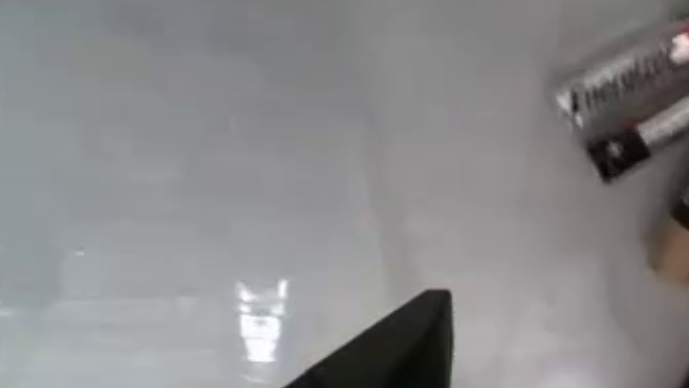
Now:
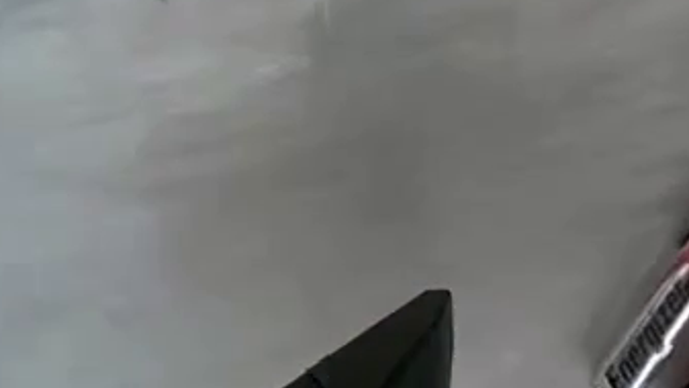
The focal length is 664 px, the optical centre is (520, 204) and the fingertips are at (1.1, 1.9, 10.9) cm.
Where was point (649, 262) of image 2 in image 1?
[640, 21]
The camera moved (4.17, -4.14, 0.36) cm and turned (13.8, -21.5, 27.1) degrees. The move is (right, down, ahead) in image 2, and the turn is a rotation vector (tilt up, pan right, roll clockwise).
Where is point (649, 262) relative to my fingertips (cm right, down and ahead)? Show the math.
Same point in image 1: (640, 21)
Lens distortion: small
Without the rotation = (640, 21) rotated by (-13.8, 21.5, -27.1) degrees = (835, 71)
Shift in y = 71 - 262 = -191 px
Pixels from centre = 71 - 204 = -133 px
Depth = (focal length · move down - pixels from centre · move ahead) / shift = (664 · (-4.14) - (-133) · 0.36) / (-191) = (-2748.96 - (-47.88)) / (-191) = -2701.08 / (-191) = 14.1 cm
Right of the camera = (x - centre x) · depth / focal length = (649 - 520) · 14.1 / 664 = 2.7 cm
Down from the camera = (y - centre y) · depth / focal length = (262 - 204) · 14.1 / 664 = 1.2 cm
Offset = (right, down, depth) - fingertips = (2.7, 1.2, 14.1) - (1.1, 1.9, 10.9) = (1.6, -0.7, 3.2) cm
Would closing now pinch that exact spot? no
